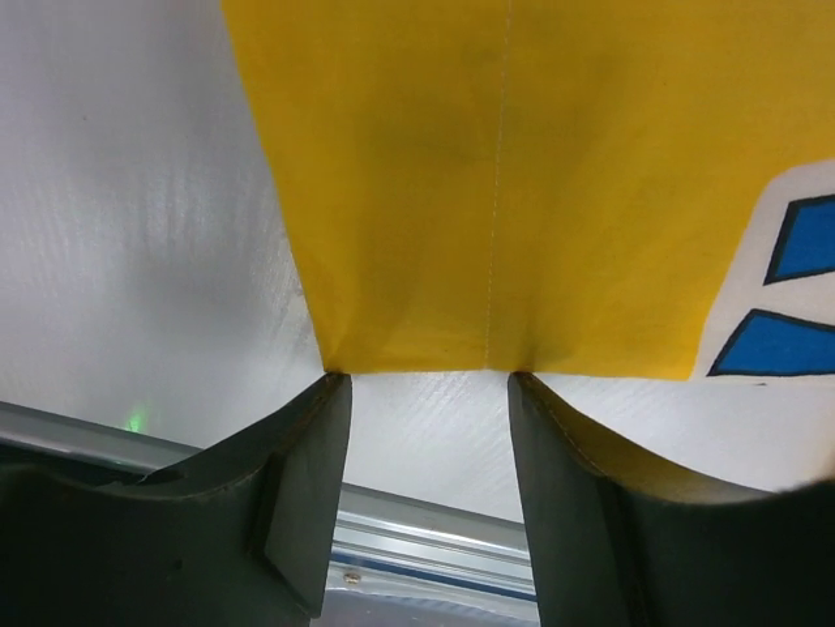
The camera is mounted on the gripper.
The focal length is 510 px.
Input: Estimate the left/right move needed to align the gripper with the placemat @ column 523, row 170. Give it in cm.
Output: 1.8 centimetres to the right
